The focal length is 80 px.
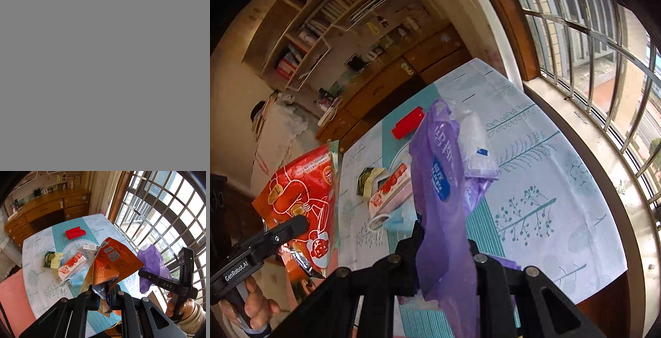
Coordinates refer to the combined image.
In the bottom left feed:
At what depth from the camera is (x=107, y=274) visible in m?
0.087

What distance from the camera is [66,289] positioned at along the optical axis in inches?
11.59

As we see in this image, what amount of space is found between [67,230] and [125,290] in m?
0.478

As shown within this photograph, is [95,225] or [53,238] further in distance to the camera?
[95,225]

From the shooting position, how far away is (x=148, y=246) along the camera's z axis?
20.1cm

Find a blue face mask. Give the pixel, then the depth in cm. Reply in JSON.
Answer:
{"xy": [77, 279], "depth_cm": 30.9}

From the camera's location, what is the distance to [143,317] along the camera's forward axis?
0.150ft

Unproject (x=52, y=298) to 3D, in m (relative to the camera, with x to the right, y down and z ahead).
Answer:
(-0.219, 0.176, 0.258)

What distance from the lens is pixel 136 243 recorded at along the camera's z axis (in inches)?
35.39

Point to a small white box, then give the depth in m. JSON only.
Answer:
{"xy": [90, 246], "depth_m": 0.372}

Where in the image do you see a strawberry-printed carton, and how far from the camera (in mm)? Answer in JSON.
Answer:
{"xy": [72, 266], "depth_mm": 306}

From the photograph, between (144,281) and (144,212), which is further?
(144,212)

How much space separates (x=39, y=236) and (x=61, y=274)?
13.10 inches

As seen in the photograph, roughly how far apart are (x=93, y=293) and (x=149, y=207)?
811 mm

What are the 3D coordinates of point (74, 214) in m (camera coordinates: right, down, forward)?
(-0.371, -0.581, 0.899)

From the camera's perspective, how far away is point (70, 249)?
1.264 feet

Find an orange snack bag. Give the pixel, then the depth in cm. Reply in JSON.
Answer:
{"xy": [113, 263], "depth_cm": 9.5}

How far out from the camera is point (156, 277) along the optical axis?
0.145m

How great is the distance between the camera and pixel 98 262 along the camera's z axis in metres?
0.102

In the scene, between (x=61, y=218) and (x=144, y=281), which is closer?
(x=144, y=281)

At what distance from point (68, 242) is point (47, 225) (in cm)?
72.2

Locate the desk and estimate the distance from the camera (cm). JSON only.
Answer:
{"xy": [38, 286], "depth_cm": 26.2}
